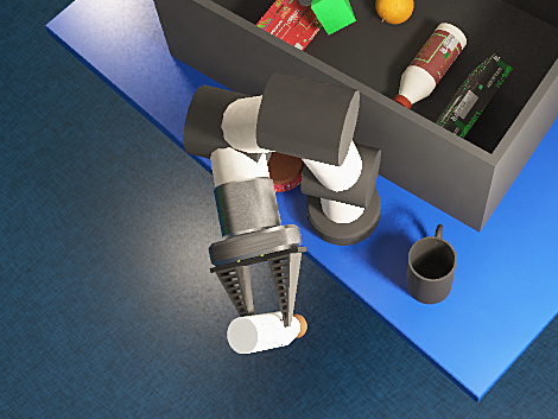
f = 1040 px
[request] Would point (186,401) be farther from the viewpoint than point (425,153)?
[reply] yes
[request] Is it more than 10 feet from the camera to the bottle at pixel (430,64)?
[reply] no
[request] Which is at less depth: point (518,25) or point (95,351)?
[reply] point (518,25)
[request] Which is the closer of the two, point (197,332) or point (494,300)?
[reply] point (494,300)
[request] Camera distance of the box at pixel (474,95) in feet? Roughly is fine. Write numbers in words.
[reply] five feet
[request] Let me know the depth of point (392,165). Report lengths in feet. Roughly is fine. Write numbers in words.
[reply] five feet
